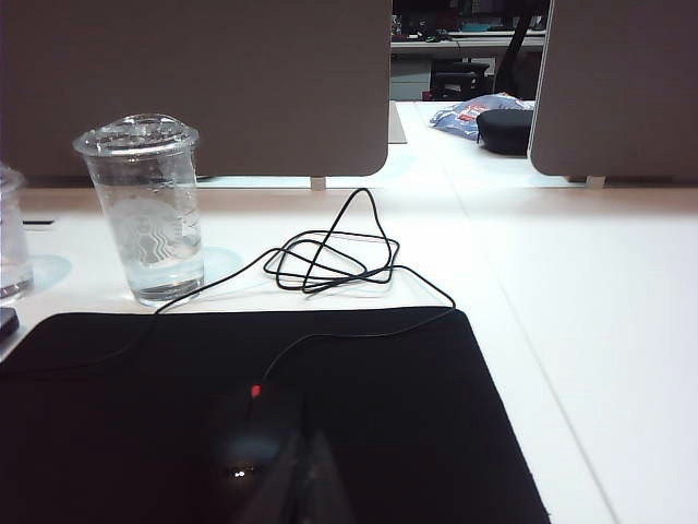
what depth is the cup seen at column 139, row 157 at
Measure in inches.
Answer:
15.0
How much lateral travel brings the tool tip in line with the cup seen at column 139, row 157 in inches?
Answer:
left 6.4
